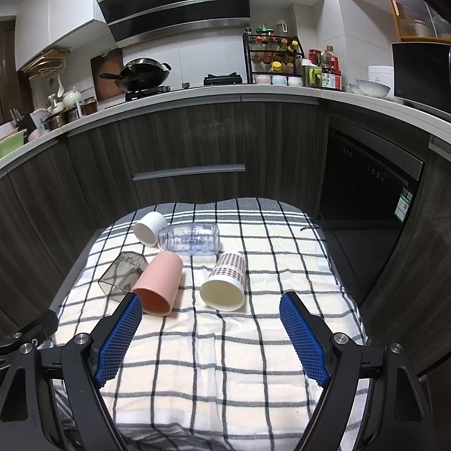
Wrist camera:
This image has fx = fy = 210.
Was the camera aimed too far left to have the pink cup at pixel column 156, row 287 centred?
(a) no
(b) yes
(a) no
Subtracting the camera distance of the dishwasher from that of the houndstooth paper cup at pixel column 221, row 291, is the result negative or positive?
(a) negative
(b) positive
(a) negative
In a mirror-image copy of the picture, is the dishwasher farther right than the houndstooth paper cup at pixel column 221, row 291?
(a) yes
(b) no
(b) no
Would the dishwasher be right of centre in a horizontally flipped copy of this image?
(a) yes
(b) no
(b) no
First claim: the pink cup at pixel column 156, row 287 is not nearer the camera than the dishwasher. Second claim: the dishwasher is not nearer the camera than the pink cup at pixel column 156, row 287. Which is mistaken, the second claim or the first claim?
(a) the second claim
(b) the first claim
(b) the first claim
